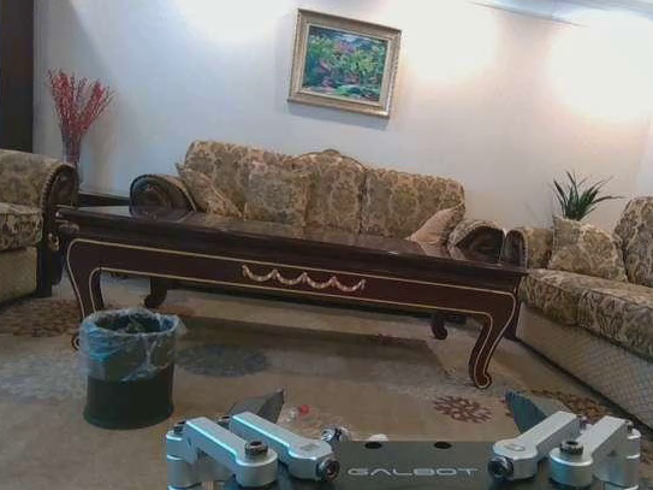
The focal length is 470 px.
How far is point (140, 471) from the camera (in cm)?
106.6
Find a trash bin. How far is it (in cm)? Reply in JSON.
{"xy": [126, 343], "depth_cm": 118.3}
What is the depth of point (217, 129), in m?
3.552
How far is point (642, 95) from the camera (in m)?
3.868
